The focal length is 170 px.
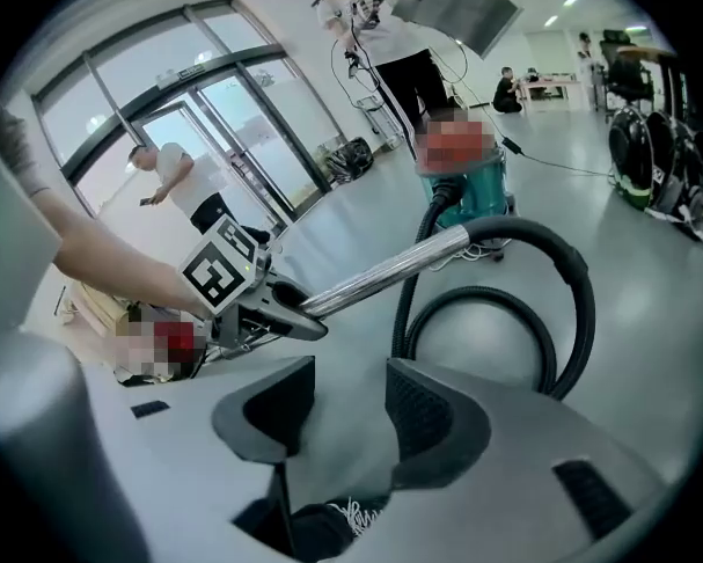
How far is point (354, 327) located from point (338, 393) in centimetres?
26.0

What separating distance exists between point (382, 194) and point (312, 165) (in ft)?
5.354

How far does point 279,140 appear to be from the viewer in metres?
2.035

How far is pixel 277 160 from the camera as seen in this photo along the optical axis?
209.8 cm

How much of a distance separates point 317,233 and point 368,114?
2.863 m

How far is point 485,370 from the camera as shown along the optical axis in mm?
372

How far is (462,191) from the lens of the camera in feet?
1.547

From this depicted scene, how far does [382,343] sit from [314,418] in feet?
1.188

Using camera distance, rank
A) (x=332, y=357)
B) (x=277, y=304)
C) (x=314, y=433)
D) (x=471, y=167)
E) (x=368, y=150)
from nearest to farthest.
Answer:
(x=277, y=304), (x=471, y=167), (x=314, y=433), (x=332, y=357), (x=368, y=150)

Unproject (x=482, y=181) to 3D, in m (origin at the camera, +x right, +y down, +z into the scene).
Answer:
(0.417, -0.315, 0.433)

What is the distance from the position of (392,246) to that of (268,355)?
0.892m

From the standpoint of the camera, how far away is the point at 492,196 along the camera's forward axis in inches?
18.16

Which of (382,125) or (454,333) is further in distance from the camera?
(382,125)

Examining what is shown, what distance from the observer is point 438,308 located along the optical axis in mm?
566

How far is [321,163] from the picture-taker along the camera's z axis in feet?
8.376

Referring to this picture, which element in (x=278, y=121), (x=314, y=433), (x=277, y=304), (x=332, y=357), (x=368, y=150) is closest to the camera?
(x=277, y=304)

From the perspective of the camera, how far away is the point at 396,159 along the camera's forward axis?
218.4 centimetres

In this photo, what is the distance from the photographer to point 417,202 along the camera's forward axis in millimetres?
1096

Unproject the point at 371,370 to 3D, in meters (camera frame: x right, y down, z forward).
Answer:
(0.066, 0.297, 0.551)

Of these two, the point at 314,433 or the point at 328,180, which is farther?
the point at 328,180

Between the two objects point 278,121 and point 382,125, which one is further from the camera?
point 382,125

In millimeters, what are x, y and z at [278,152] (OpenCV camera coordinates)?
(-1059, -1876, 2077)

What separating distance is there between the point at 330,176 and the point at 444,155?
273.1 centimetres
